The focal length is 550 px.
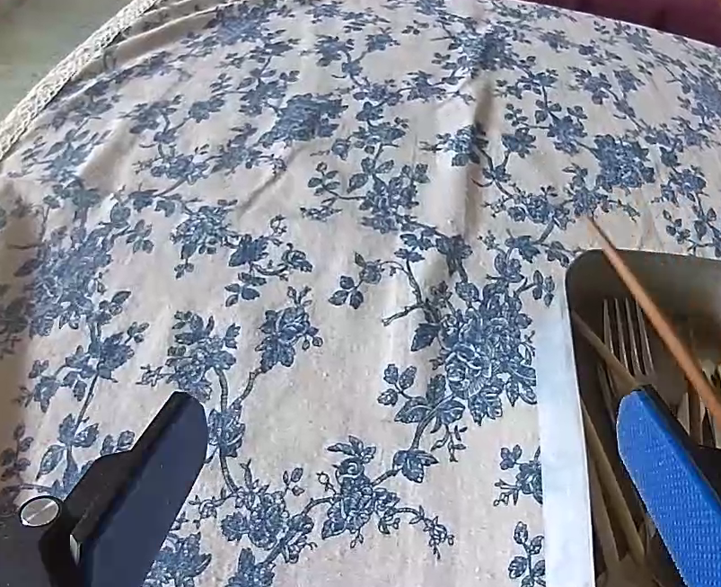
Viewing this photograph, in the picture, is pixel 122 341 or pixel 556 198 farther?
pixel 556 198

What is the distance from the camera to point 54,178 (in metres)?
0.331

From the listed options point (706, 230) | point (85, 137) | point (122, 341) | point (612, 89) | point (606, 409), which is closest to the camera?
point (606, 409)

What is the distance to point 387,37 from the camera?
45.8cm

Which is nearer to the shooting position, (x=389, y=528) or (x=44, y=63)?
(x=389, y=528)

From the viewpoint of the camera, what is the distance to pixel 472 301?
28.0 cm

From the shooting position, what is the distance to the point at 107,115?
379mm

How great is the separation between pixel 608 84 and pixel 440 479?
0.381 metres

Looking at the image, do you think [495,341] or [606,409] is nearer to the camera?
[606,409]

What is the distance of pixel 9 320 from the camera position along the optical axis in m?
0.261

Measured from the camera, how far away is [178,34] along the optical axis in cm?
45.8

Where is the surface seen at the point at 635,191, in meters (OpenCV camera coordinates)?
(0.186, -0.067, 0.337)

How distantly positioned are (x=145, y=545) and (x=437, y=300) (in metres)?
0.214

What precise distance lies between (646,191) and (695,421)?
181 mm

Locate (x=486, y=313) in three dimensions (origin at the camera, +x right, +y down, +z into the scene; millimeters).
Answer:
(64, 10, 275)

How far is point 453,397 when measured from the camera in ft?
0.809

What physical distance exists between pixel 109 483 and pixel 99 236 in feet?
0.827

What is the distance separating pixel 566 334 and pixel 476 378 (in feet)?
0.193

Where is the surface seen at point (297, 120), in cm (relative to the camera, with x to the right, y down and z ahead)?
(-4.5, -12.0, 37.0)

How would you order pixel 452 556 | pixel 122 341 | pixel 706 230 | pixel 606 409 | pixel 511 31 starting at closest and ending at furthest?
1. pixel 452 556
2. pixel 606 409
3. pixel 122 341
4. pixel 706 230
5. pixel 511 31

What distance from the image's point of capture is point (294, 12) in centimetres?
49.0

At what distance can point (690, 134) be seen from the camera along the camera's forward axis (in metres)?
0.388

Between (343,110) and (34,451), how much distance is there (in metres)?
0.299
